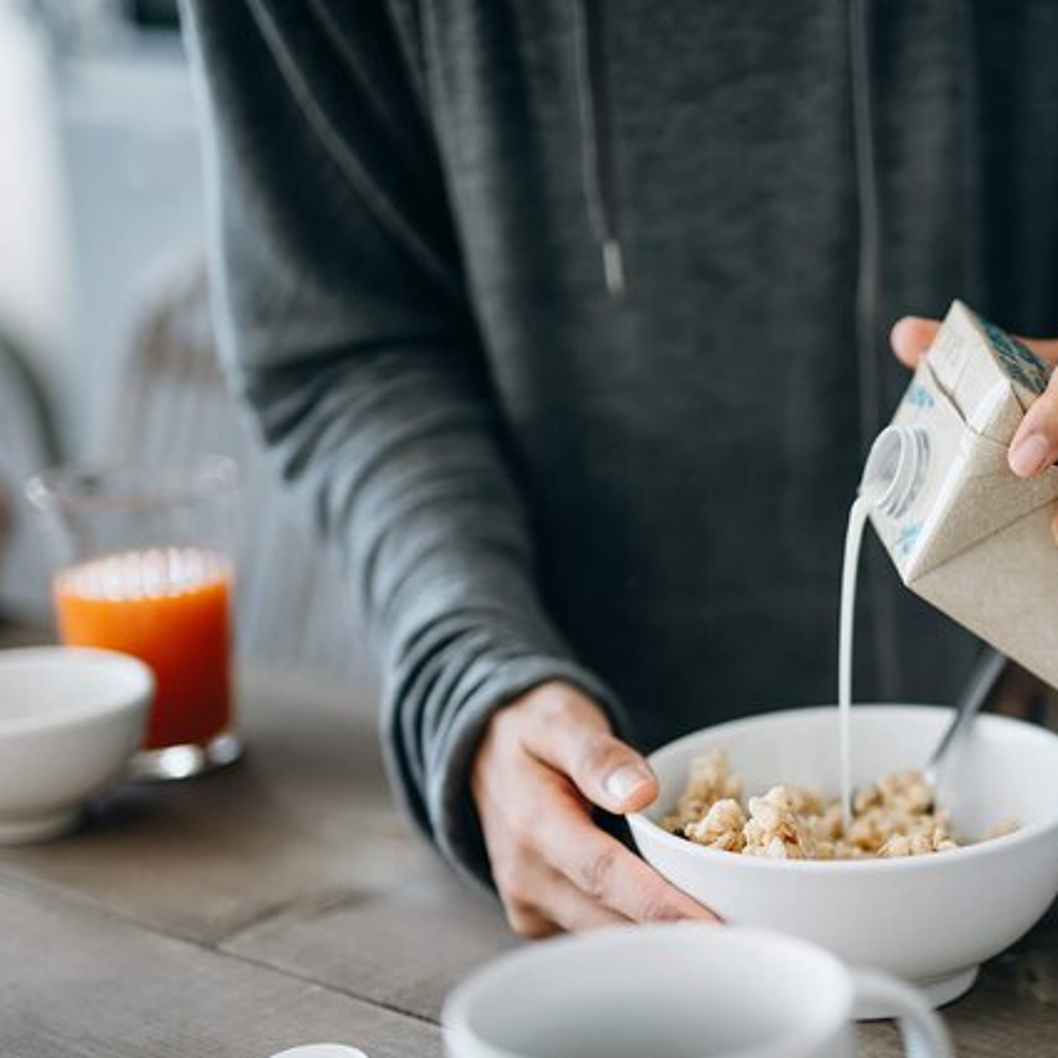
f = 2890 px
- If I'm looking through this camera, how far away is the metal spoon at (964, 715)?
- The depth is 977 millimeters.
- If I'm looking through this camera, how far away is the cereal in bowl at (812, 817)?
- The depth is 965 millimeters.
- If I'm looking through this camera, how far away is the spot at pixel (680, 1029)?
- The depth is 753 millimeters.
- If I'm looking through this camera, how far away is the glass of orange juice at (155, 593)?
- The depth is 1200 millimeters.
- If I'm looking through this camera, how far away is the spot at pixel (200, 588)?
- The depth is 1202 millimeters.
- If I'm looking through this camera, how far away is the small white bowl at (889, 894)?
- The depth is 858 millimeters.
